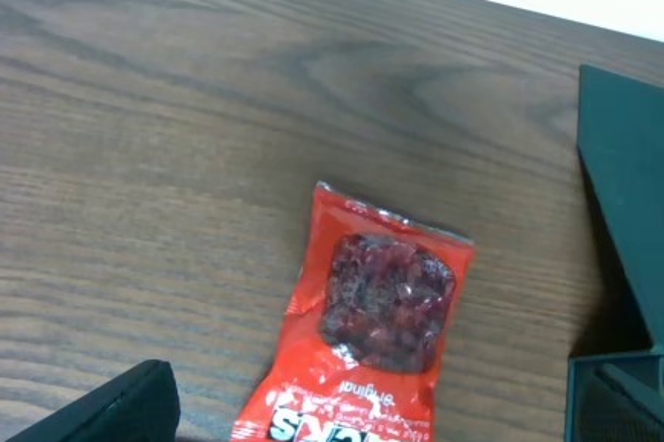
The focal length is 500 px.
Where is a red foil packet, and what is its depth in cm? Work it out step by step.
Location: (334, 425)
Edges: (282, 331), (434, 384)
Span in the image = sqrt((434 - 282)^2 + (384 - 331)^2) = 161 px
Physical span: about 9.3 cm
Distance = focal length * physical span / span in the image = 500 * 9.3 / 161 = 28.9 cm
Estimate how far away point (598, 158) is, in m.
0.385
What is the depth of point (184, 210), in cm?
31.3
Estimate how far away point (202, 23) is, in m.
0.357
